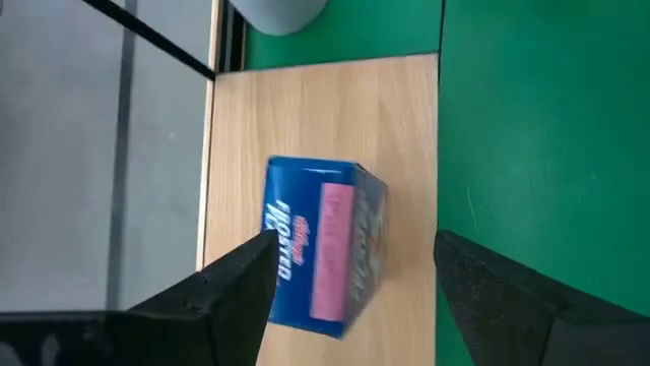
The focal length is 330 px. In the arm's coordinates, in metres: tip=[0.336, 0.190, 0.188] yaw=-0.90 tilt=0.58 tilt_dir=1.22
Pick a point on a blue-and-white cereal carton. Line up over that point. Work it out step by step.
Blue-and-white cereal carton: pixel (325, 244)
Spot straight below the gripper: (405, 236)
Gap right in the picture ≈ -0.018 m
Gap up in the picture ≈ -0.001 m
Picture right, in the arm's axes = (cos(yaw), sin(yaw)) = (cos(-0.90), sin(-0.90)) = (0.622, -0.783)
Picture up, in the arm's axes = (-sin(yaw), cos(yaw)) = (0.783, 0.622)
Move = gap right × picture right + gap up × picture up = -0.018 × (0.622, -0.783) + (-0.001) × (0.783, 0.622) = (-0.012, 0.013) m
New position = tip + move = (0.336, 0.190) + (-0.012, 0.013) = (0.324, 0.203) m
Distance to move = √((-0.012)² + 0.013²) = 0.018 m
Lined up already (within 0.02 m)? 0.018 < 0.02, so yes
